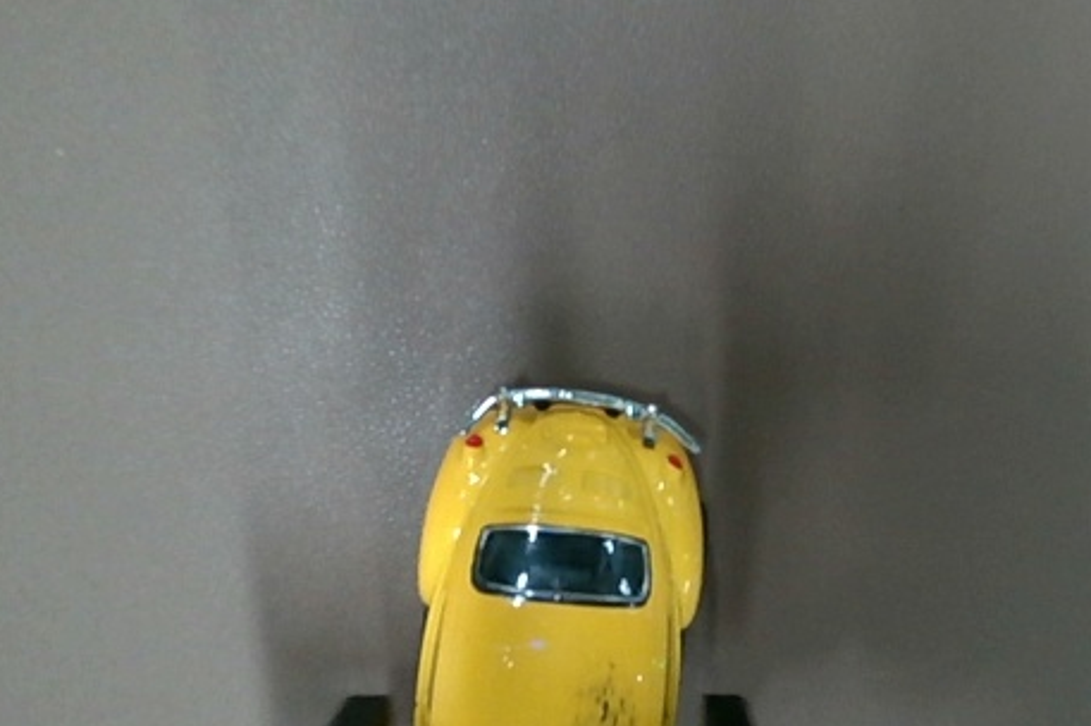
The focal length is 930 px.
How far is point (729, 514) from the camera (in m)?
0.16
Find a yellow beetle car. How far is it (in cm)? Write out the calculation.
Position in the image: (564, 536)
Edges: (421, 666), (677, 690)
Size in the image = sqrt((677 - 421)**2 + (690 - 666)**2) = 257 px
True size ~ 3.6 cm
Depth = focal length * true size / size in the image = 930 * 3.6 / 257 = 13.0 cm
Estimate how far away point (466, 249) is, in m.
0.15
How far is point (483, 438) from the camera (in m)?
0.14
